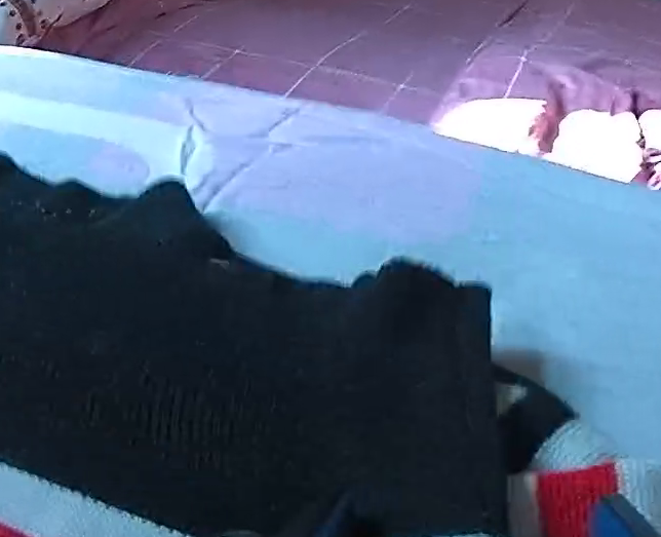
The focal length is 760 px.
Prompt: What depth would a depth sensor at the camera report for pixel (628, 325)?
1. 0.496 m 2. 0.232 m 3. 0.339 m
Response: 2.

Prompt: What's the z-distance of pixel (554, 519) from the camera?
1. 0.068 m 2. 0.154 m 3. 0.231 m 4. 0.102 m
Response: 2.

Prompt: Taking depth into account, what's the distance between pixel (554, 519) and pixel (635, 252)?
1. 0.143 m 2. 0.067 m
Response: 1.

Prompt: Pixel (635, 252) or pixel (190, 32), which one's closer?
1. pixel (635, 252) 2. pixel (190, 32)
Response: 1.

Prompt: Pixel (219, 470) or pixel (642, 163): which one is farther away from the camera?
1. pixel (642, 163) 2. pixel (219, 470)
Response: 1.

